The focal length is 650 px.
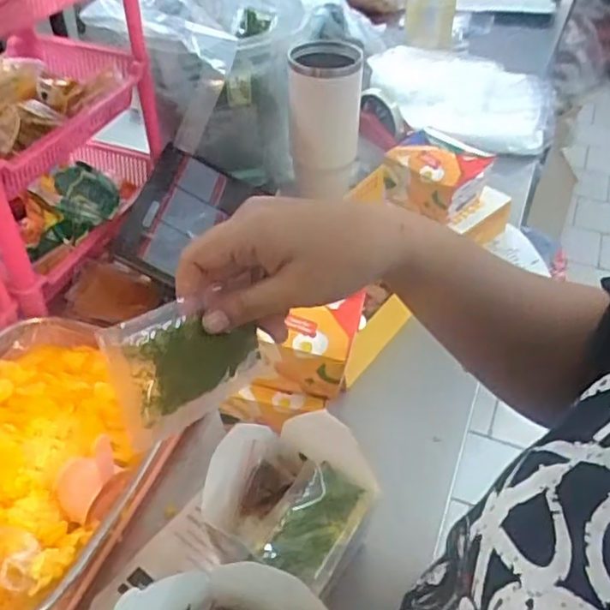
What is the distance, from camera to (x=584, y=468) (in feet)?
0.794

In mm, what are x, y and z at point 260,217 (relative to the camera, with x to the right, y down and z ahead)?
(-24, -46, 343)

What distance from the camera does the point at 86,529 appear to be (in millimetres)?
523

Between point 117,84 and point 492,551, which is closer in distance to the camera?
point 492,551

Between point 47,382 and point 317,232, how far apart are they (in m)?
0.381

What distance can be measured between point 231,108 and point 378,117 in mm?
224

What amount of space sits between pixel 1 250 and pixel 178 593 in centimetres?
40.4

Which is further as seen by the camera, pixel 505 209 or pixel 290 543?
pixel 505 209

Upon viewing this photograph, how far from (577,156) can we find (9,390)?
2.419 m

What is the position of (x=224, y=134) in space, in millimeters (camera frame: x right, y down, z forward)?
(-112, -237, 907)

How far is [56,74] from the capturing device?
856 millimetres

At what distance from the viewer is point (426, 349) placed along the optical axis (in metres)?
0.601

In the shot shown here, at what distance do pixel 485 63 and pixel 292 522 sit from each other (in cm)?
127.3

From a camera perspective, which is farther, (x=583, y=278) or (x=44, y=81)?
(x=583, y=278)

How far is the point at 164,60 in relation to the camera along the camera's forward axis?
2.822 feet

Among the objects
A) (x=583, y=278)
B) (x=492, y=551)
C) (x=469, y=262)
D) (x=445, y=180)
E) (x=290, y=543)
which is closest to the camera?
(x=492, y=551)

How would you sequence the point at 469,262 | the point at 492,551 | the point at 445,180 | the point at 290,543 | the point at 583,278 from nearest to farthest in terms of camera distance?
1. the point at 492,551
2. the point at 469,262
3. the point at 290,543
4. the point at 445,180
5. the point at 583,278

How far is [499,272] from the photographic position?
397 mm

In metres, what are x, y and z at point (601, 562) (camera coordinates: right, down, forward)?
(0.101, 0.087, 0.222)

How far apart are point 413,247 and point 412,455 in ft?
1.142

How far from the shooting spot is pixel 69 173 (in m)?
0.821

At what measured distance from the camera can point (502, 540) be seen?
256mm

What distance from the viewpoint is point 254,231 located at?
1.128 ft
